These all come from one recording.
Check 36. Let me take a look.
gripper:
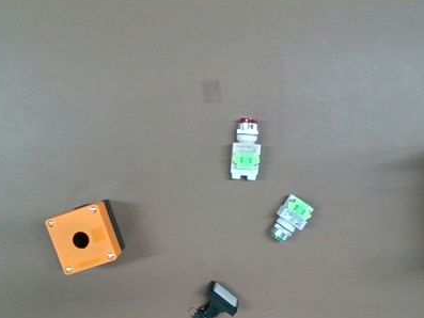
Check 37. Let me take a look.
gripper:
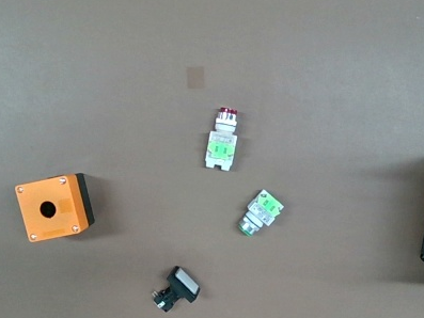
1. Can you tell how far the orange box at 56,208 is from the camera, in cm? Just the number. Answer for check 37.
54.4
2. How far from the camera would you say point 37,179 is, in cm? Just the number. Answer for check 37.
59.7
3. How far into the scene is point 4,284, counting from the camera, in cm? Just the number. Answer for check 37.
60.6
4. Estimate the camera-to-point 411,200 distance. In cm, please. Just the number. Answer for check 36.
59.3
